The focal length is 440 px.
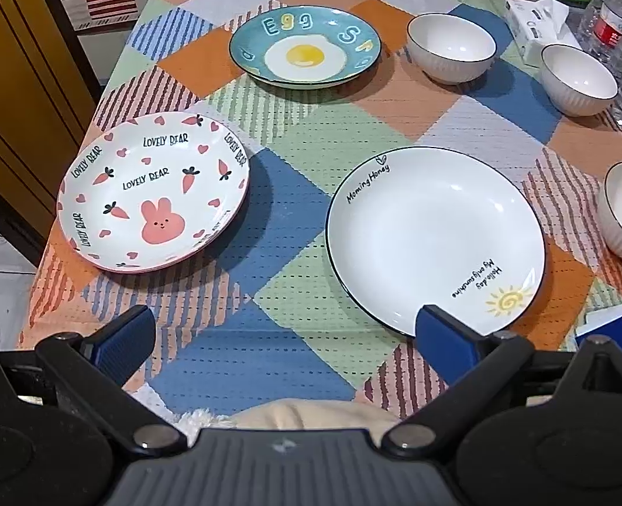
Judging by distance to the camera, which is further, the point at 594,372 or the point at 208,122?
the point at 208,122

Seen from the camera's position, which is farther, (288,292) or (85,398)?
(288,292)

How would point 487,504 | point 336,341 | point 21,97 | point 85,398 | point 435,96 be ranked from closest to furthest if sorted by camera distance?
point 487,504, point 85,398, point 336,341, point 435,96, point 21,97

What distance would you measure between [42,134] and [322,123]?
1.881ft

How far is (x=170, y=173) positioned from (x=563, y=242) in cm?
43.7

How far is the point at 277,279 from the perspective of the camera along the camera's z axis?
1.322 ft

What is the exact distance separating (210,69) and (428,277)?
40.7 centimetres

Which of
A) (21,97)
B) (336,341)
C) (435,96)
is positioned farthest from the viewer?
(21,97)

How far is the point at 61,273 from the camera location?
1.322 feet

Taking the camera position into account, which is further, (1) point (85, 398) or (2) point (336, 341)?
(2) point (336, 341)

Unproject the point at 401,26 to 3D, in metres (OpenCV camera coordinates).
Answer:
(0.148, -0.351, 0.614)

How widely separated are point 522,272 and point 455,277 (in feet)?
0.213

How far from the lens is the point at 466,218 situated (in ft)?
1.388

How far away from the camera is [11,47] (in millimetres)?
580

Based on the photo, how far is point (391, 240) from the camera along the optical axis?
405 mm

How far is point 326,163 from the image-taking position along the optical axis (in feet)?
1.544

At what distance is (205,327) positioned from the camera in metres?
0.376

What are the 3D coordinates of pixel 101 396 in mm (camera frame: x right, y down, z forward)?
(-38, 28, 72)

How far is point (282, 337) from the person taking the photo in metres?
0.373

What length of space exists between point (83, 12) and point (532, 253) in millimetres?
1694

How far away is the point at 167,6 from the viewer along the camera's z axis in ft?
2.182

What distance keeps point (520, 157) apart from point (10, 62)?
2.700 feet

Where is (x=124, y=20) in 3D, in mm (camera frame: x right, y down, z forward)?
(-700, -871, 1384)
